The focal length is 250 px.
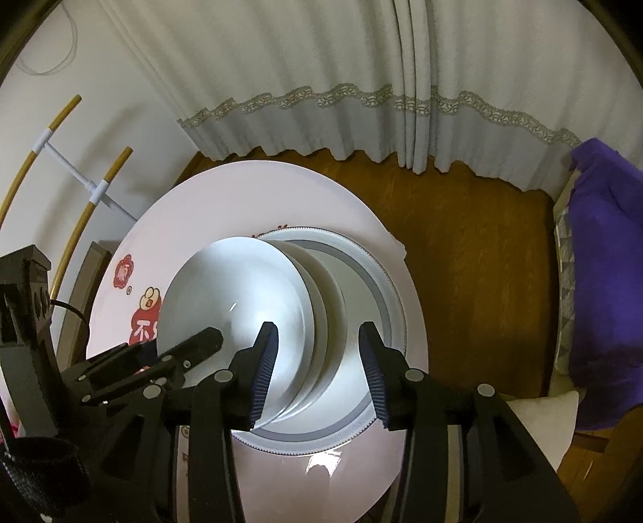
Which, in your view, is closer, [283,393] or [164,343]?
[283,393]

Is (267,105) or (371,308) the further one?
(267,105)

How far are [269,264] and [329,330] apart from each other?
1.98 inches

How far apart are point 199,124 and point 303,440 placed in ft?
5.206

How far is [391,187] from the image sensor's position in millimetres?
1076

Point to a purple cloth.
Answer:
(603, 262)

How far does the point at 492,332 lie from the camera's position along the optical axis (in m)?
0.724

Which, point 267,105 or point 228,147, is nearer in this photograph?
point 267,105

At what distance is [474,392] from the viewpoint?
6.3 cm

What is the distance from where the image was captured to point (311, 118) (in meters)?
1.043

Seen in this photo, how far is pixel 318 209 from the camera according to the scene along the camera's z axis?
28.2 centimetres

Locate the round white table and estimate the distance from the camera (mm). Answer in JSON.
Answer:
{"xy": [241, 185], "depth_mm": 335}

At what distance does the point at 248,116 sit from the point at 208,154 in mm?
553

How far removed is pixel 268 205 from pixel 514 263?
1006mm

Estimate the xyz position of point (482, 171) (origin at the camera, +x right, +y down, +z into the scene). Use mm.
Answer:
(788, -440, 918)

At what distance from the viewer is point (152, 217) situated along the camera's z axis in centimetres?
37.8

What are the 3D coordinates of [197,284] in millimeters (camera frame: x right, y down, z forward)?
(-82, 13, 156)

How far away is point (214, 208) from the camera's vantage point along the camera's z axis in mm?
333

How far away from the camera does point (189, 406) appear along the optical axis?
63 mm

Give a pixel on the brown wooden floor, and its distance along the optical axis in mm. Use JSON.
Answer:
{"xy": [462, 241], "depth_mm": 889}
